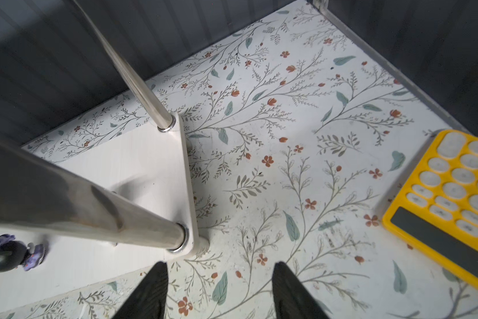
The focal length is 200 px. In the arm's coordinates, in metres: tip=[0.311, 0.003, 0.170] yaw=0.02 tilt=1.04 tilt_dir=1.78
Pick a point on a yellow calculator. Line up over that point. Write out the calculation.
Yellow calculator: at (447, 212)
Going straight down, the gripper lands at: (262, 280)
Gap right in the picture ≈ 0.183 m
Gap up in the picture ≈ 0.048 m
Picture right, in the arm's axes = (cos(yaw), sin(yaw)) = (cos(0.02), sin(0.02)) = (1.000, 0.020)
Picture up, in the arm's axes = (-sin(yaw), cos(yaw)) = (-0.020, 1.000)
Move = gap right × picture right + gap up × picture up = 0.183 × (1.000, 0.020) + 0.048 × (-0.020, 1.000) = (0.182, 0.052) m
New position = tip + move = (0.311, 0.003) + (0.182, 0.052) = (0.493, 0.055) m
Length of the move = √(0.182² + 0.052²) = 0.189 m
Lined up already (within 0.02 m)? 0.189 ≥ 0.02, so no
